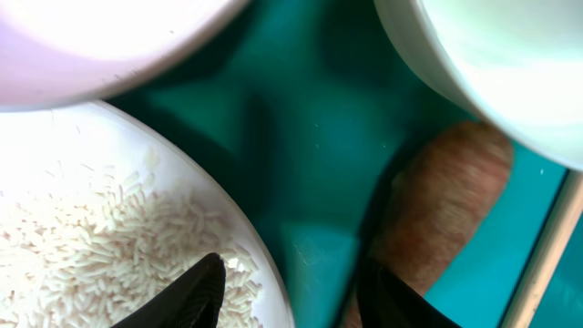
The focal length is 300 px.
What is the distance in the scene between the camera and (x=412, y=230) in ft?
0.29

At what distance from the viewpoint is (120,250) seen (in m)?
0.10

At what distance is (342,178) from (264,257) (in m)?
0.04

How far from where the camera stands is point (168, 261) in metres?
0.10

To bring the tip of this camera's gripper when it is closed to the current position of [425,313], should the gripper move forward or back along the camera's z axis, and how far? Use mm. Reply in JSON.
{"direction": "back", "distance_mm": 36}

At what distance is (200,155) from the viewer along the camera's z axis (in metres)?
0.10

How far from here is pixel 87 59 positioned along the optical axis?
89 millimetres

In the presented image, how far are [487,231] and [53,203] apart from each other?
6.16 inches

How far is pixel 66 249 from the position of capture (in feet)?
0.33

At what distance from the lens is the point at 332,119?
0.10 metres

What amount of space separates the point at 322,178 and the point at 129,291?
0.258 ft

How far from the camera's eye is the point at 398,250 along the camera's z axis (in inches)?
3.58

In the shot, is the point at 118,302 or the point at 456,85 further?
the point at 118,302

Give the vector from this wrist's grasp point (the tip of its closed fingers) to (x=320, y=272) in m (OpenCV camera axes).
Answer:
(0.011, 0.007, 0.018)

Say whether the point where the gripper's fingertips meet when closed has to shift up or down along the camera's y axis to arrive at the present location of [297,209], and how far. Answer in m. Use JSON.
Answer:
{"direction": "up", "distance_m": 0.018}

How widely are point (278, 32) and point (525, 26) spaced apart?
0.08 metres

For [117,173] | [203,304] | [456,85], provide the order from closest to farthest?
[456,85]
[203,304]
[117,173]

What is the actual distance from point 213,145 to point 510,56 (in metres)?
0.10

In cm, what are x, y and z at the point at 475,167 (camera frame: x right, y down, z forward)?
(4.9, 0.1, 7.8)

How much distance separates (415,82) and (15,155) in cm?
13.2

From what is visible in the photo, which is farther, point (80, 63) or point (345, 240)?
point (345, 240)

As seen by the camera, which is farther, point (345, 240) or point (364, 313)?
point (345, 240)

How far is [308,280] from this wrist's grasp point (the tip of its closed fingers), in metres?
0.02

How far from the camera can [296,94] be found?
0.10 m

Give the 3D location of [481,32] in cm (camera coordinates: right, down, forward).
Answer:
(6.1, -4.3, 9.4)

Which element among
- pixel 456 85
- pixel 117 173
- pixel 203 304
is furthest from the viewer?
pixel 117 173

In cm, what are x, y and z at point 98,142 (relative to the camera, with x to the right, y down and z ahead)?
(-6.3, -0.7, 9.5)
